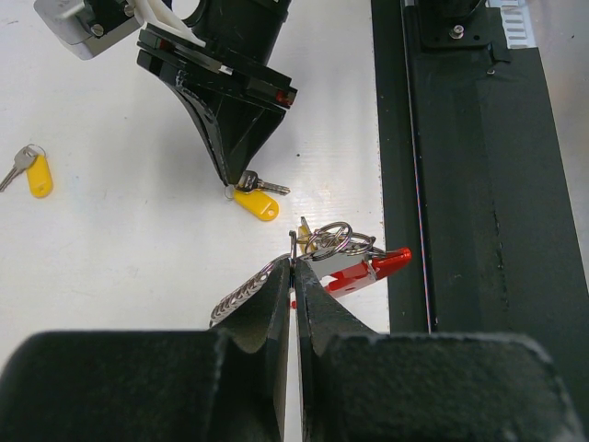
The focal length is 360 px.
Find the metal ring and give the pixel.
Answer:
[330, 241]

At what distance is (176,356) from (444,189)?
336mm

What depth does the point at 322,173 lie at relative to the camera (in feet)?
1.128

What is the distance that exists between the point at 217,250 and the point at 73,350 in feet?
0.986

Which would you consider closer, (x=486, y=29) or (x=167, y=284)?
(x=167, y=284)

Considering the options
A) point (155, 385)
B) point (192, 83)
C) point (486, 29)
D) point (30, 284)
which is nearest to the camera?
point (155, 385)

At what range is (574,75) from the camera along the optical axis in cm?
35.7

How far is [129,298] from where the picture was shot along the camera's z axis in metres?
0.321

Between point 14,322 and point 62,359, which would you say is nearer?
point 62,359

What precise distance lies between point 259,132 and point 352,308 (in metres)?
0.166

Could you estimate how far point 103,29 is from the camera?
0.187m

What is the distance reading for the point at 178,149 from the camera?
1.177 ft

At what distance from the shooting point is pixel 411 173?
34.3cm

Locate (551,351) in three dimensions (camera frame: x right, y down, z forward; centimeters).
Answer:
(20.6, 10.0, 28.8)

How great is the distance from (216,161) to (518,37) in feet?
1.105

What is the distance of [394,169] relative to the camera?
0.345 metres

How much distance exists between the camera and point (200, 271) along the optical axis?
32.5 cm

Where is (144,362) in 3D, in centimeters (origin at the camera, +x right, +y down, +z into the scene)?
(-1.4, 1.2, 3.2)

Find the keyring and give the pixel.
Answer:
[354,267]

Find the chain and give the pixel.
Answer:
[241, 296]
